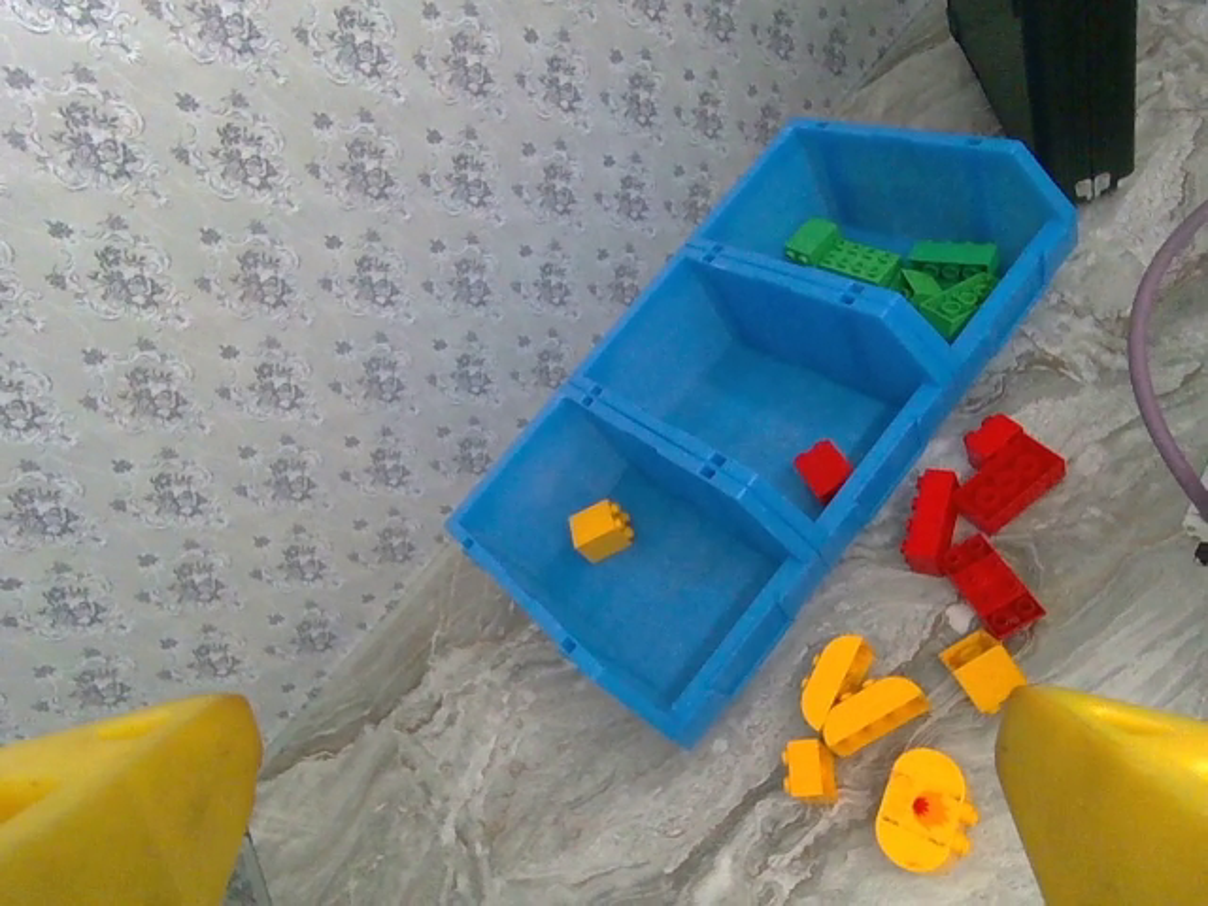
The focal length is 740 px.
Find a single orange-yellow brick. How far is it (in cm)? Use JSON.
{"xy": [601, 531], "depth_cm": 60.3}
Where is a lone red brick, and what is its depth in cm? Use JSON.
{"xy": [822, 467], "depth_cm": 52.9}
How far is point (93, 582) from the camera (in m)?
0.578
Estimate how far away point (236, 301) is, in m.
0.554
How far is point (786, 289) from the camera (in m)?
0.536
